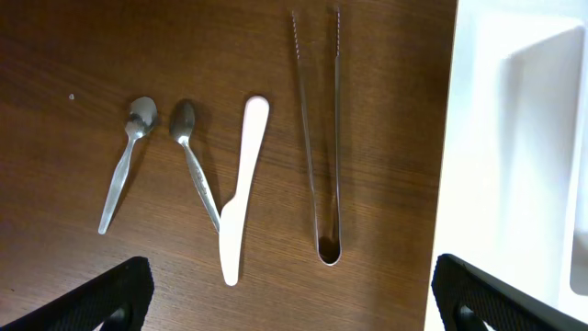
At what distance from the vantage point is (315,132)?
0.904 ft

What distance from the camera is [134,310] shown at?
86mm

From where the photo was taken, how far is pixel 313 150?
275 mm

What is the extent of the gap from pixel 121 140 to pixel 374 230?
10.03 inches

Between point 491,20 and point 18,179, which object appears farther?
point 18,179

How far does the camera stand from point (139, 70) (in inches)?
11.40

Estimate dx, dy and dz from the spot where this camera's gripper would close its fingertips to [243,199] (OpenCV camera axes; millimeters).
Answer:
(-46, -4, 181)

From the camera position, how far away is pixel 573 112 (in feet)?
0.704

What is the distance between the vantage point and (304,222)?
10.76 inches

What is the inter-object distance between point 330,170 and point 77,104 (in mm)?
257

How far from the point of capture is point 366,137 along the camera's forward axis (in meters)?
0.272

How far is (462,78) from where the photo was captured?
22.0 cm

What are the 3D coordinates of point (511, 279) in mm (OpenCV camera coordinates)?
(184, 96, 251)

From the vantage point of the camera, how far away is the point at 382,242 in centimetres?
26.8

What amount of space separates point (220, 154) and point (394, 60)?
18.3 cm

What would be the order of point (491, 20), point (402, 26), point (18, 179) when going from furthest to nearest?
point (18, 179), point (402, 26), point (491, 20)

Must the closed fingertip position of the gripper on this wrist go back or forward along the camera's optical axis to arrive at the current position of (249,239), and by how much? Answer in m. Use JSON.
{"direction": "forward", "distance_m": 0.181}

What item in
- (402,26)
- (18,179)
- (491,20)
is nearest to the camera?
(491,20)

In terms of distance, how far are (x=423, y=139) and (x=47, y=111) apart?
0.365 meters

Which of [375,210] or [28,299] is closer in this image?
[375,210]

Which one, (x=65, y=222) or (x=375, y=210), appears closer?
(x=375, y=210)

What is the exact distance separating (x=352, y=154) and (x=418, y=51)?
0.368 ft

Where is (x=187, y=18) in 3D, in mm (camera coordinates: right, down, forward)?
(-104, -143, 288)

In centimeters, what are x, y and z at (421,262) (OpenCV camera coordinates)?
(11.3, 8.6, 26.5)

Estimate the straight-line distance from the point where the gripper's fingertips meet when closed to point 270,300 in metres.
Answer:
0.200

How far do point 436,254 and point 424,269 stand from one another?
5.6 centimetres

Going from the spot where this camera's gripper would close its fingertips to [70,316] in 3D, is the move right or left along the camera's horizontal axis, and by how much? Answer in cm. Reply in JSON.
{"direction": "left", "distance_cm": 4.6}
